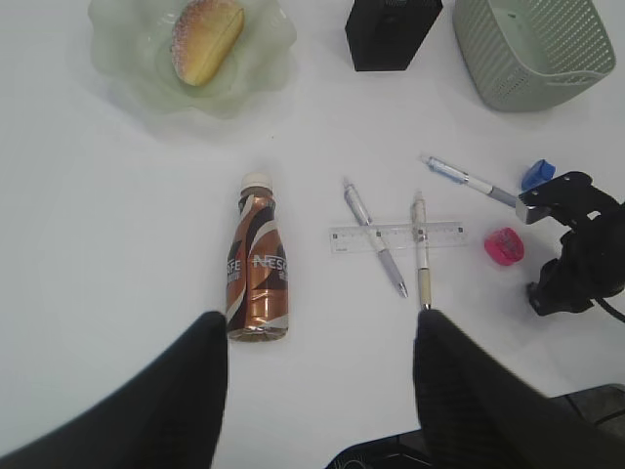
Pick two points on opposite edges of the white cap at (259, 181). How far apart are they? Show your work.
Physical span: about 3.0 cm
Endpoints: (241, 182), (270, 181)
Span in pixels = sqrt((270 - 241)^2 + (182 - 181)^2) = 29 px
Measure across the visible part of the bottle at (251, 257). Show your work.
Physical span: about 5.4 cm
Endpoints: (228, 257), (285, 257)
Span in pixels = 285 - 228 = 57 px
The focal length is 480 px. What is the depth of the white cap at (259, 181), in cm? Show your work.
Distance = focal length * physical span / span in pixels = 480 * 3.0 / 29 = 49.7 cm
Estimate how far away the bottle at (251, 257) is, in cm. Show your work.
Distance = focal length * physical span / span in pixels = 480 * 5.4 / 57 = 45.5 cm
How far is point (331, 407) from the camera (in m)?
0.455
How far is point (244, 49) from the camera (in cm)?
58.0
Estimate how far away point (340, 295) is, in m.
0.497
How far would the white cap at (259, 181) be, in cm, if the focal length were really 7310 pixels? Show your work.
Distance = focal length * physical span / span in pixels = 7310 * 3.0 / 29 = 756.2 cm
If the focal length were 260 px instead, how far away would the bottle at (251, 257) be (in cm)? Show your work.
Distance = focal length * physical span / span in pixels = 260 * 5.4 / 57 = 24.6 cm
